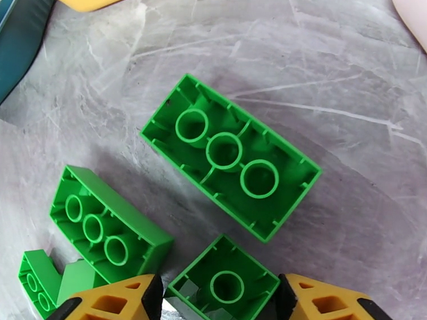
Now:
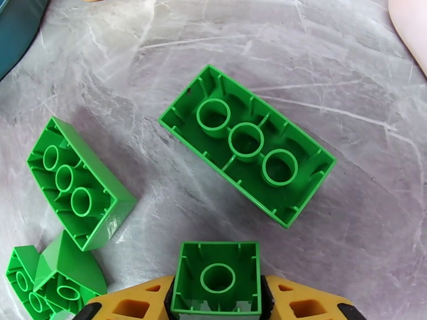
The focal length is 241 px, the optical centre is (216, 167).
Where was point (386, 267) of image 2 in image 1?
[387, 280]
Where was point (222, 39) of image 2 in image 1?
[210, 42]
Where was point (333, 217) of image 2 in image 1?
[327, 227]
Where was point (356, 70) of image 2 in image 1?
[355, 64]
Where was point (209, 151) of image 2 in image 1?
[191, 162]
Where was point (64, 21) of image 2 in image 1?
[64, 33]
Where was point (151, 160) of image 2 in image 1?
[142, 170]
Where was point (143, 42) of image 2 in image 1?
[135, 50]
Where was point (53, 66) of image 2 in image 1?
[55, 79]
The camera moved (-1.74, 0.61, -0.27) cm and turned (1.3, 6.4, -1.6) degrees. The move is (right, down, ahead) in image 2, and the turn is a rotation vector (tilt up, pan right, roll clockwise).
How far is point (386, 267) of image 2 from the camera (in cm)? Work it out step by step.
Match in image 1: (387, 280)
Lens distortion: too large to triangulate
Depth by eye ≈ 8.9 cm
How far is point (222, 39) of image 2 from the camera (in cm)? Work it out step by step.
Match in image 1: (210, 42)
Lens distortion: too large to triangulate
Depth by eye ≈ 11.8 cm
